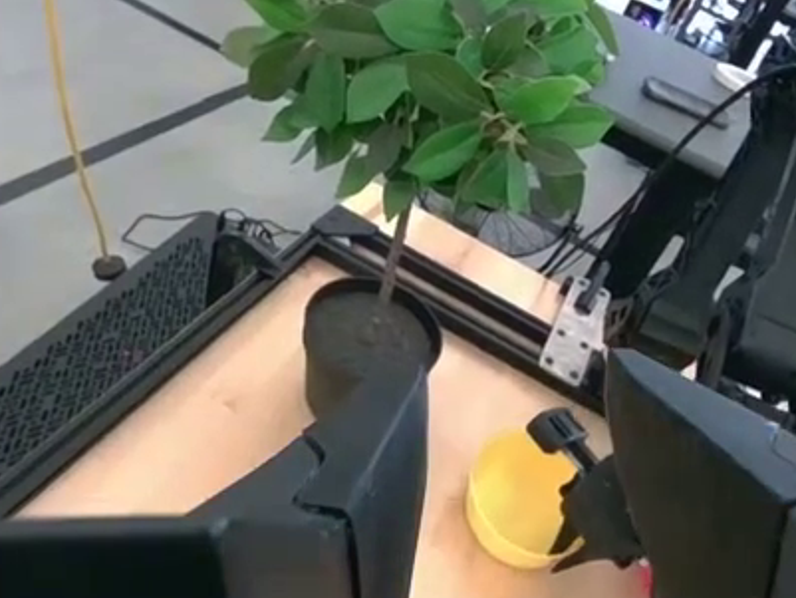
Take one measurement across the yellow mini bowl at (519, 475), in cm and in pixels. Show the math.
Actual span: about 11.2 cm
Edges: (515, 431), (527, 568)
Span in pixels = sqrt((527 - 515)^2 + (568 - 431)^2) = 138 px
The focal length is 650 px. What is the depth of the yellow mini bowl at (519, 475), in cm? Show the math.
Distance from the camera = focal length * actual span / span in pixels = 650 * 11.2 / 138 = 52.8 cm
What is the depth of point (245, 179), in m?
2.18
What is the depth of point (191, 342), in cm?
57.8
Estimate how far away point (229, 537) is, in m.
0.04
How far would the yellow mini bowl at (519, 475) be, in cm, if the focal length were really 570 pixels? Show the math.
Distance from the camera = focal length * actual span / span in pixels = 570 * 11.2 / 138 = 46.3 cm
